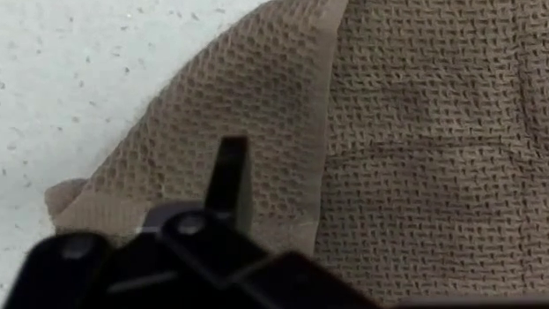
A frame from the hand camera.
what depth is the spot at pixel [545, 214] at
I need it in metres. 0.267
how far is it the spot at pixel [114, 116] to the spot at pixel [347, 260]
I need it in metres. 0.118
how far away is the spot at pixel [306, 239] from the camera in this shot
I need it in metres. 0.275
